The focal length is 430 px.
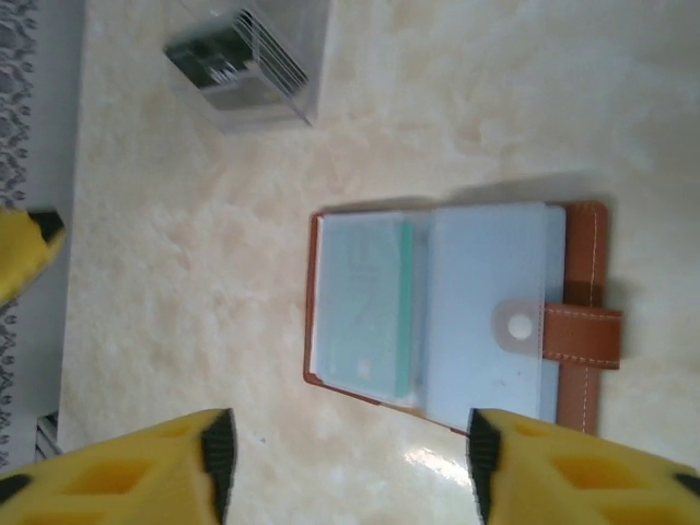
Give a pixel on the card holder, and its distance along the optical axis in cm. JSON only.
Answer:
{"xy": [438, 312], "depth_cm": 19.7}

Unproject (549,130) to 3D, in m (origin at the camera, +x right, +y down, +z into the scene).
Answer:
(0.084, -0.057, 0.179)

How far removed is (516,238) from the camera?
0.557 feet

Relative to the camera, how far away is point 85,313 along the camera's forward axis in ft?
1.740

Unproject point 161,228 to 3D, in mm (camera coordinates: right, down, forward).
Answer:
(-178, -37, 404)

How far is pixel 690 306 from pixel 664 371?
0.024 meters

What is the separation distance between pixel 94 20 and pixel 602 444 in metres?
0.685

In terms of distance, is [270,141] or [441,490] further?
[270,141]

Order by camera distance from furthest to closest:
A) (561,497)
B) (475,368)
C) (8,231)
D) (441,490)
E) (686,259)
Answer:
(8,231), (441,490), (475,368), (686,259), (561,497)

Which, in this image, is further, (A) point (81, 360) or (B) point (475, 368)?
(A) point (81, 360)

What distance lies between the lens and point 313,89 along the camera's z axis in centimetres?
27.0

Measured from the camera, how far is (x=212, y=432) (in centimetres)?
8.3

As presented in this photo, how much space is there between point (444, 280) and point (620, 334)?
7.1cm

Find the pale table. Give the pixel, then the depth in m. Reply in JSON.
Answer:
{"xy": [198, 275], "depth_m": 0.358}

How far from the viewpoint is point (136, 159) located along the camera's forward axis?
44.5 centimetres

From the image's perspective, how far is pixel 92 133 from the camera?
1.752 feet

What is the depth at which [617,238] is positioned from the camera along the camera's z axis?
16.2cm

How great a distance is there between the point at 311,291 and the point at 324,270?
1.9 cm

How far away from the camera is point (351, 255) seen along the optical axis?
234 millimetres
